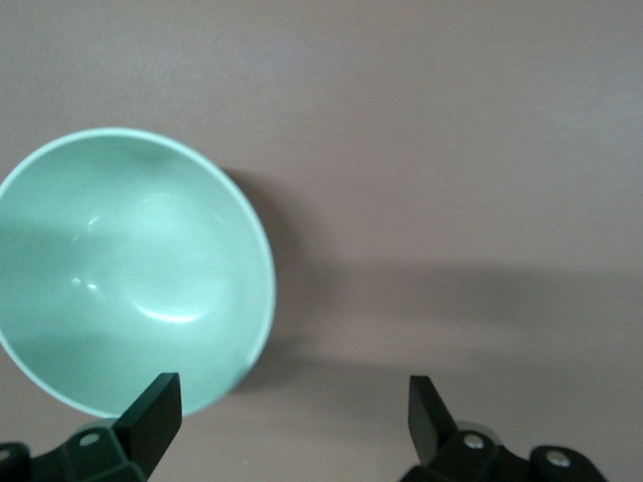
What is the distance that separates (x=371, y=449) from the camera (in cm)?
23.5

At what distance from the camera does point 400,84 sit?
0.666 feet

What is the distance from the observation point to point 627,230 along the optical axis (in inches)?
8.22

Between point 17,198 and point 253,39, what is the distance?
0.136 m

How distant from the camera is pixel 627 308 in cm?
21.5

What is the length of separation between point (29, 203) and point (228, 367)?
0.120 metres

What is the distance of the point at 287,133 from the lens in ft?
0.688

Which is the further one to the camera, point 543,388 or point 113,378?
point 543,388

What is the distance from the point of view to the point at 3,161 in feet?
0.723

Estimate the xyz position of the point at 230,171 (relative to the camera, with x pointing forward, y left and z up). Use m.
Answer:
(0.215, 0.052, 0.039)

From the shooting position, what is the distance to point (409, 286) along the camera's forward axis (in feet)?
0.718

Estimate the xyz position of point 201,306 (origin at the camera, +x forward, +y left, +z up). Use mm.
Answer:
(223, 70, -37)

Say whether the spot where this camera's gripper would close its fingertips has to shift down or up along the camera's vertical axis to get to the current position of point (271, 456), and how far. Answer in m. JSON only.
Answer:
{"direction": "down", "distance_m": 0.073}

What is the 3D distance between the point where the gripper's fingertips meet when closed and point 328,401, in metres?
0.078

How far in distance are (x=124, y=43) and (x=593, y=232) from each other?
0.897ft

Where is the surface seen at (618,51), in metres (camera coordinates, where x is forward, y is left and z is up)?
(0.196, -0.150, 0.097)

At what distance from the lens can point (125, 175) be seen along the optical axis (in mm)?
192

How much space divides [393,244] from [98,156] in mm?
152

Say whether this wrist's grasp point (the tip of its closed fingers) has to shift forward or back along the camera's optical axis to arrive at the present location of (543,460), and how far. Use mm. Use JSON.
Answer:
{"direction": "back", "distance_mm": 69}

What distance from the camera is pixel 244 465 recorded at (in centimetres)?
24.1

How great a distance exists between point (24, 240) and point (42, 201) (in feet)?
0.071

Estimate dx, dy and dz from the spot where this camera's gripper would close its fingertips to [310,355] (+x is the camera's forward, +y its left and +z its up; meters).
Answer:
(0.064, -0.003, -0.007)

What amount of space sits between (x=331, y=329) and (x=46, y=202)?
158 millimetres
